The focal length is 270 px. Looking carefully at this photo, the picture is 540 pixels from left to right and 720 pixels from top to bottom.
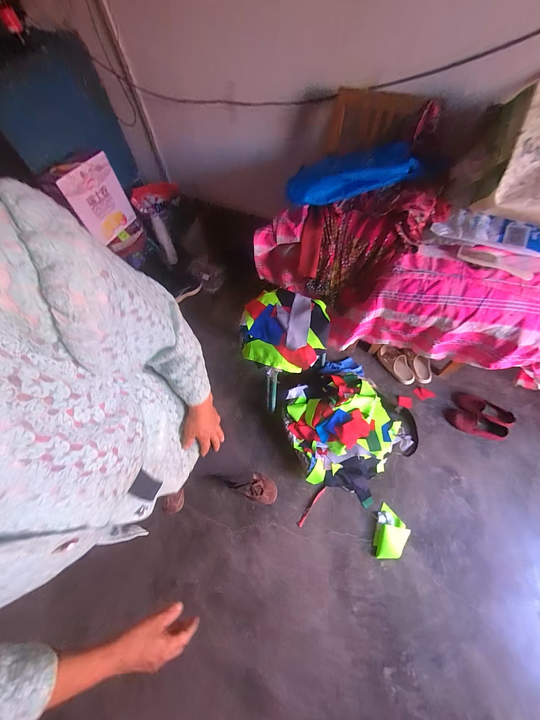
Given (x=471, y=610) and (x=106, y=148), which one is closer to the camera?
(x=471, y=610)

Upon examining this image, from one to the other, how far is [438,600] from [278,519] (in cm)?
60.0

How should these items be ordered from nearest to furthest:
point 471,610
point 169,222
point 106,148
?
point 471,610 < point 106,148 < point 169,222

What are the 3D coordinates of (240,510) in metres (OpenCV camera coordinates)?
(-0.119, 0.608, 1.078)

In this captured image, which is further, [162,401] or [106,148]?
[106,148]

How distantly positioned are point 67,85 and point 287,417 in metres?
1.667

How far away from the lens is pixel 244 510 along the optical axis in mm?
1077

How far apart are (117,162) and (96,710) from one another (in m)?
2.116

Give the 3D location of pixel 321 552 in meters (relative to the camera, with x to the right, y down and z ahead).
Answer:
(0.193, 0.727, 1.008)

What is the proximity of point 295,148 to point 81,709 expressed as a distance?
2196 mm

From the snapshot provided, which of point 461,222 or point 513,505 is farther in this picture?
point 513,505

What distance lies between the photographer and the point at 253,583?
0.989 m

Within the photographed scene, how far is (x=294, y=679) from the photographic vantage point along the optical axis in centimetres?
87.0

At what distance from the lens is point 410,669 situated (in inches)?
34.10

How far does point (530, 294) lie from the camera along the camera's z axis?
0.734 meters

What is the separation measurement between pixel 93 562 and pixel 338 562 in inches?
35.17

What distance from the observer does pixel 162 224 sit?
148.2 centimetres

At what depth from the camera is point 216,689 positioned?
936 millimetres

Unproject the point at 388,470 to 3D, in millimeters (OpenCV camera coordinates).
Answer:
(500, 467, 1122)

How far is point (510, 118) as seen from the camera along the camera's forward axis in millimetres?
649

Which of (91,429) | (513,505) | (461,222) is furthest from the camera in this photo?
(513,505)

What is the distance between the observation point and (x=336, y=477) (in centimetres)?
106.4

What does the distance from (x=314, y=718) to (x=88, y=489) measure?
1206 millimetres
